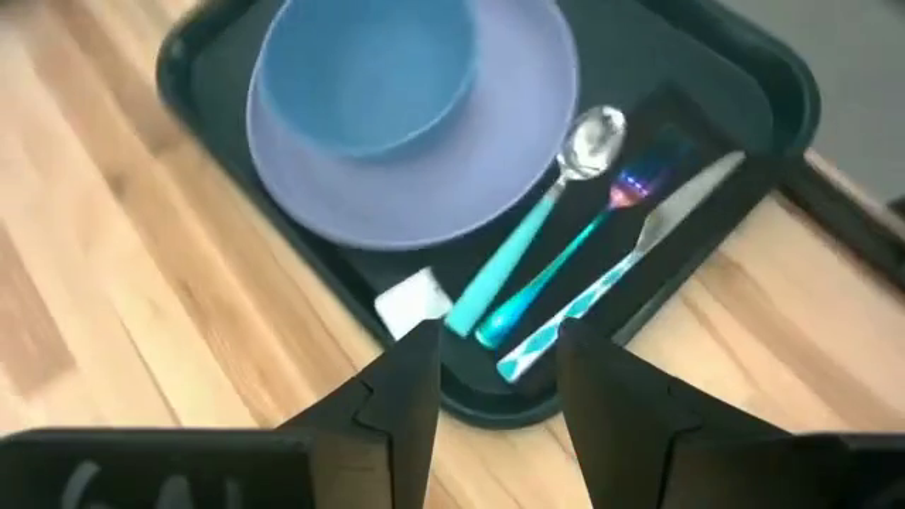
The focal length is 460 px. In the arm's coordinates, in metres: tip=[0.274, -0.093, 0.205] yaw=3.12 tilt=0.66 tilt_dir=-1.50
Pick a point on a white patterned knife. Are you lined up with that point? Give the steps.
White patterned knife: at (620, 266)
Going straight down, the gripper lands at: (495, 376)
Error right in the picture ≈ 0.086 m
Error up in the picture ≈ 0.071 m
Picture right, in the arm's axes = (cos(yaw), sin(yaw)) = (cos(3.12), sin(3.12)) = (-1.000, 0.022)
Picture up, in the arm's axes = (-sin(yaw), cos(yaw)) = (-0.022, -1.000)
Move = error right * picture right + error up * picture up = 0.086 * (-1.000, 0.022) + 0.071 * (-0.022, -1.000) = (-0.088, -0.069) m
Goal = tip + move = (0.274, -0.093) + (-0.088, -0.069) = (0.186, -0.162) m
Length of the move = sqrt((-0.088)^2 + (-0.069)^2) = 0.112 m
Lined up (within 0.02 m)? 0.112 >= 0.02, so no
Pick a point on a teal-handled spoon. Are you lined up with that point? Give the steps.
Teal-handled spoon: at (523, 232)
Going straight down, the gripper lands at: (495, 376)
Error right in the picture ≈ 0.022 m
Error up in the picture ≈ 0.097 m
Picture right, in the arm's axes = (cos(yaw), sin(yaw)) = (cos(3.12), sin(3.12)) = (-1.000, 0.022)
Picture up, in the arm's axes = (-sin(yaw), cos(yaw)) = (-0.022, -1.000)
Move = error right * picture right + error up * picture up = 0.022 * (-1.000, 0.022) + 0.097 * (-0.022, -1.000) = (-0.024, -0.097) m
Goal = tip + move = (0.274, -0.093) + (-0.024, -0.097) = (0.250, -0.190) m
Length of the move = sqrt((-0.024)^2 + (-0.097)^2) = 0.100 m
Lined up (within 0.02 m)? 0.100 >= 0.02, so no
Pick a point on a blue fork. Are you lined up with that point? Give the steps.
Blue fork: at (557, 258)
Going straight down, the gripper lands at: (495, 376)
Error right in the picture ≈ 0.045 m
Error up in the picture ≈ 0.079 m
Picture right, in the arm's axes = (cos(yaw), sin(yaw)) = (cos(3.12), sin(3.12)) = (-1.000, 0.022)
Picture up, in the arm's axes = (-sin(yaw), cos(yaw)) = (-0.022, -1.000)
Move = error right * picture right + error up * picture up = 0.045 * (-1.000, 0.022) + 0.079 * (-0.022, -1.000) = (-0.047, -0.078) m
Goal = tip + move = (0.274, -0.093) + (-0.047, -0.078) = (0.227, -0.171) m
Length of the move = sqrt((-0.047)^2 + (-0.078)^2) = 0.091 m
Lined up (within 0.02 m)? 0.091 >= 0.02, so no
